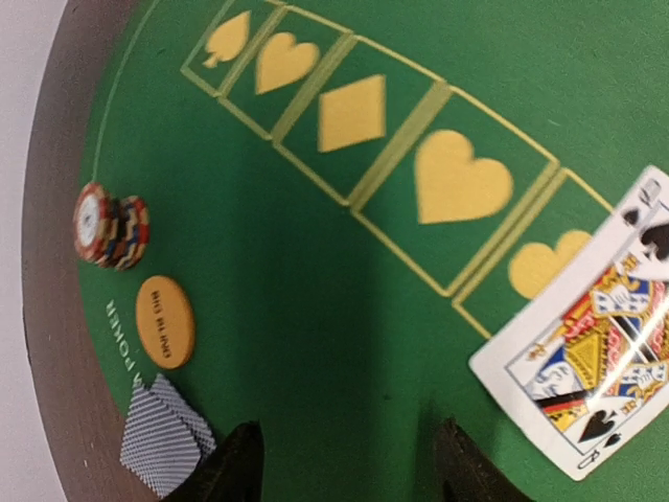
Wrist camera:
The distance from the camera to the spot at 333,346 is 12.3 cm.
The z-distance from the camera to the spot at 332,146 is 12.2 cm.
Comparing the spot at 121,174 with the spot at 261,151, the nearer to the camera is the spot at 261,151.
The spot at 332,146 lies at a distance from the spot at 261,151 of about 3.3 cm.
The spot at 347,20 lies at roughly 11.8 cm from the camera.
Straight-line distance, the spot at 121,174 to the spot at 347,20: 16.4 cm.
